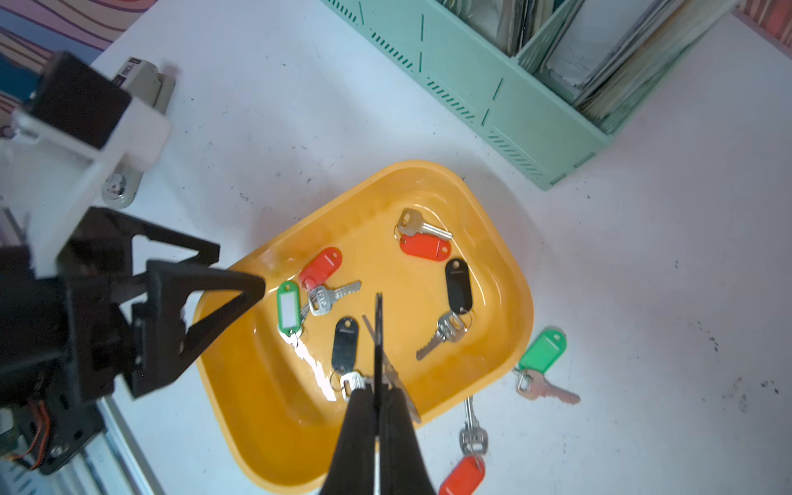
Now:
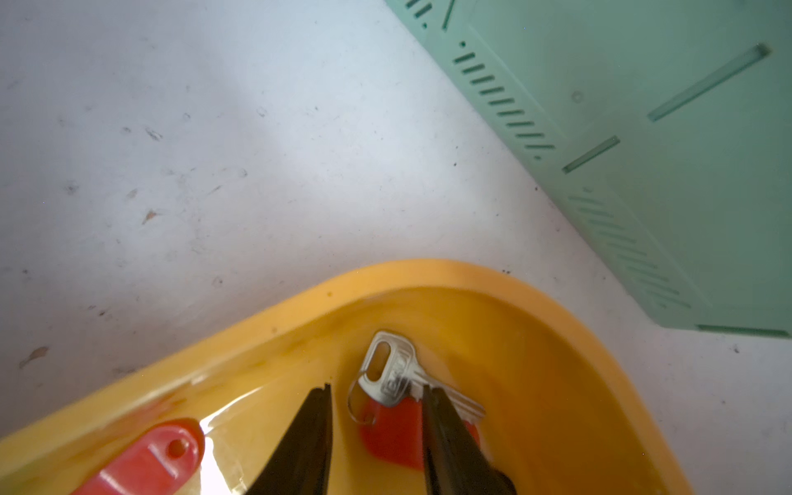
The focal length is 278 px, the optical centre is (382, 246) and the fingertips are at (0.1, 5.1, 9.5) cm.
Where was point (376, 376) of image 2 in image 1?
[406, 227]
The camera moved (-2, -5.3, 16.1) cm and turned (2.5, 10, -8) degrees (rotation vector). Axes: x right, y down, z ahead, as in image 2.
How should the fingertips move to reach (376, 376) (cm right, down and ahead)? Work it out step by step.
Match in image 1: (406, 227)
Lens distortion: small, but non-square pixels can throw off triangulation
Depth by eye ≈ 11.1 cm
Right of the camera ≈ -0.2 cm
Down from the camera ≈ 4.8 cm
From the fingertips = (right, down, depth) - fingertips = (-0.2, 4.8, 11.1) - (0.1, 5.1, 9.5) = (-0.3, -0.3, 1.6) cm
Between the fingers? no
